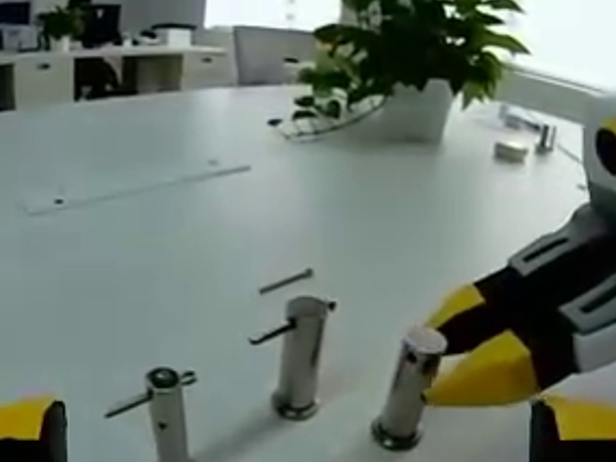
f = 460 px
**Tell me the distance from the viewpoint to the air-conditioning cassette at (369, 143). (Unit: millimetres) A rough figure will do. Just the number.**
can't see any air-conditioning cassette

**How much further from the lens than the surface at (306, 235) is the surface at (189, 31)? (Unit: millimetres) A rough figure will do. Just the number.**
3499

